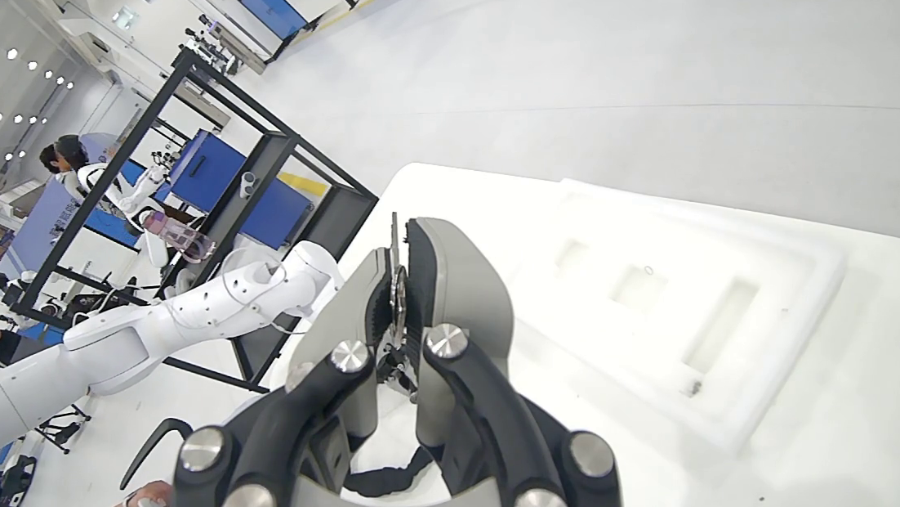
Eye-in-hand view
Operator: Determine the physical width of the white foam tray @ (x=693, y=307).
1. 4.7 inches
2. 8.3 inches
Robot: 2. 8.3 inches
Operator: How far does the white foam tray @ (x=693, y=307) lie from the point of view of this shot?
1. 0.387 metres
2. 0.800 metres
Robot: 1. 0.387 metres
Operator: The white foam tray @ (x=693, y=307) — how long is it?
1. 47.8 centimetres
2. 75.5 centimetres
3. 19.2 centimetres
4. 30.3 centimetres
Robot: 4. 30.3 centimetres
